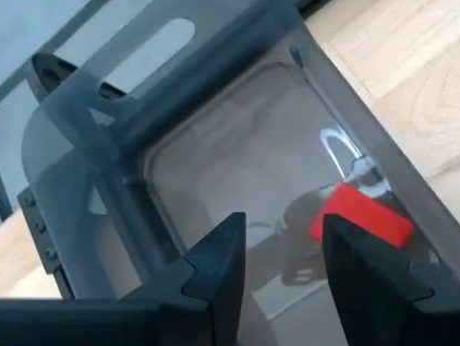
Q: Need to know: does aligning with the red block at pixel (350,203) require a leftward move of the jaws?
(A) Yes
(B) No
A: (B)
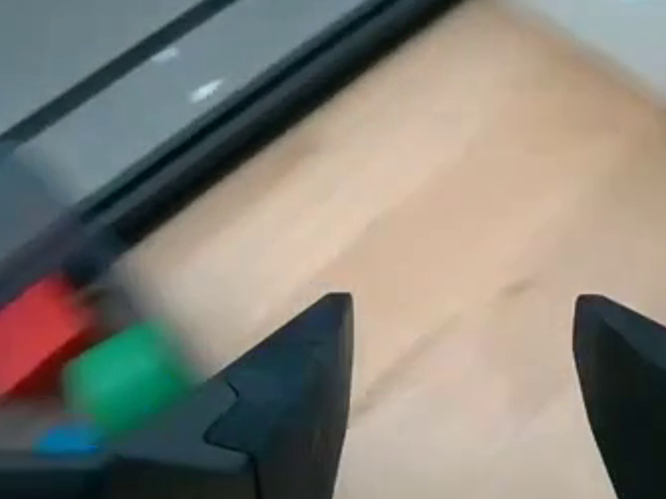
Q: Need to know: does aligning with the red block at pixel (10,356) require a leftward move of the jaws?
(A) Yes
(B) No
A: (A)
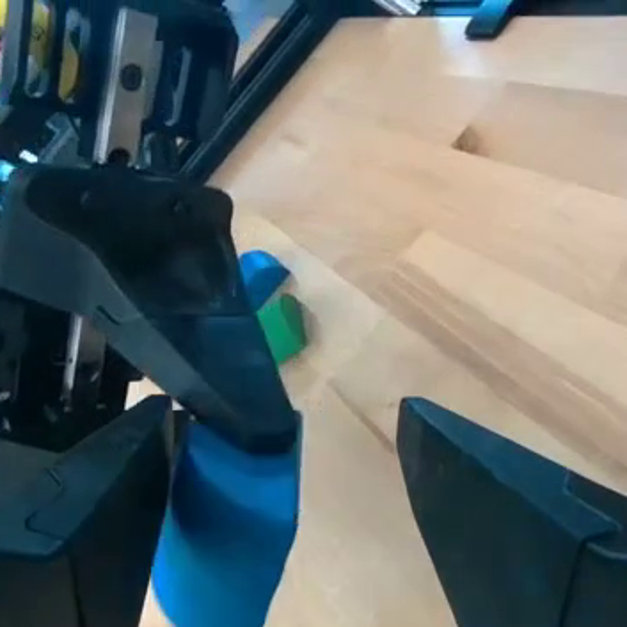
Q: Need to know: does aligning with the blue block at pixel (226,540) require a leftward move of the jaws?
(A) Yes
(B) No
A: (A)
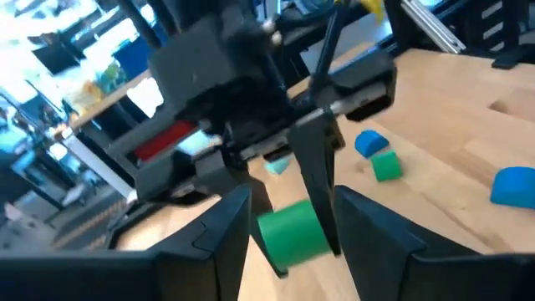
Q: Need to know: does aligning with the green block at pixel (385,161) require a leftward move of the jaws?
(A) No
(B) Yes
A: (A)
